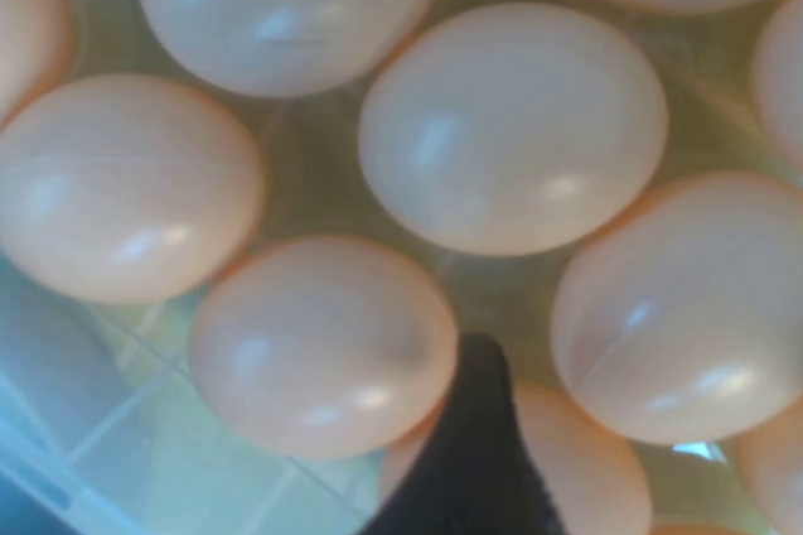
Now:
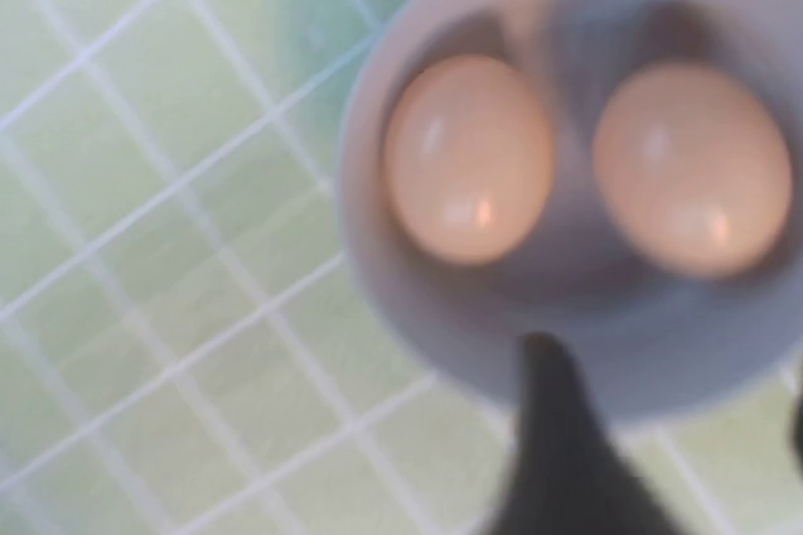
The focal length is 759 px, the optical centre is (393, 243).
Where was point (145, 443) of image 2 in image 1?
out of view
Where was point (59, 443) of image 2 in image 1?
out of view
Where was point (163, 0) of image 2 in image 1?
out of view
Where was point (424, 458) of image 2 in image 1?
out of view
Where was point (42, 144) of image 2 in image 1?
out of view
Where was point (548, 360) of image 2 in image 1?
on the gripper
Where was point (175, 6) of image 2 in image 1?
out of view
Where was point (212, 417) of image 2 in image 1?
out of view
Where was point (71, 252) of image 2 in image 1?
out of view
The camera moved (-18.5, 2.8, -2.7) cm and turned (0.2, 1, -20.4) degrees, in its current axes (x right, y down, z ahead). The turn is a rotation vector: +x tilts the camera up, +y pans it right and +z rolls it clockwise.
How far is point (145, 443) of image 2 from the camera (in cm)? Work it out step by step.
Same point in image 1: out of view, so can't triangulate
Estimated depth ~ 26.1 cm
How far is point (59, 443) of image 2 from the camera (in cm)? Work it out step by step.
Same point in image 1: out of view, so can't triangulate
Estimated depth ~ 26.6 cm
